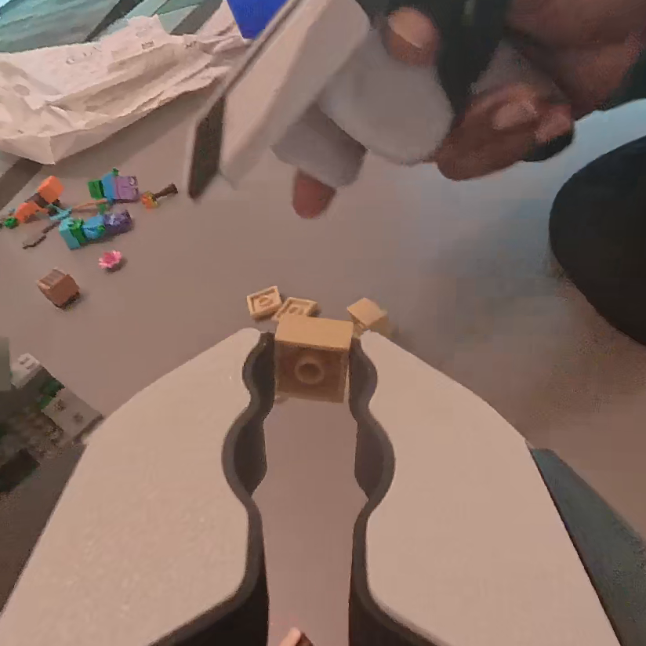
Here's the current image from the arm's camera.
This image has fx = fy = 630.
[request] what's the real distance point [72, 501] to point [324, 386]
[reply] 68 millimeters
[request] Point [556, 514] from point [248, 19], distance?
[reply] 645 millimeters
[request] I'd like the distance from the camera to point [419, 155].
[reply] 202 millimeters
